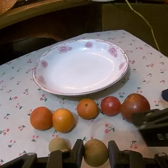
Could you estimate how far the spot at pixel <166, 105> is from the camera?
229 millimeters
How far is the round brown-green fruit at <95, 152> from where the picture was taken?
132 millimeters
what's the real distance the red tomato at <110, 105> to the spot at pixel <116, 5>
355 millimeters
If I'm looking through this camera, how far away is the red tomato at <110, 105>?
220 millimeters
